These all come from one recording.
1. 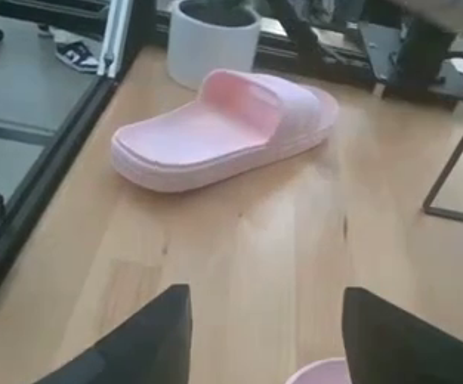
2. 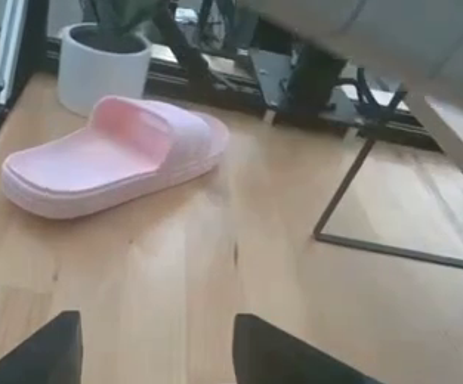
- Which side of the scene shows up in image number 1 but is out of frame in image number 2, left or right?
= left
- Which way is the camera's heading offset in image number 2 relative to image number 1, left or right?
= right
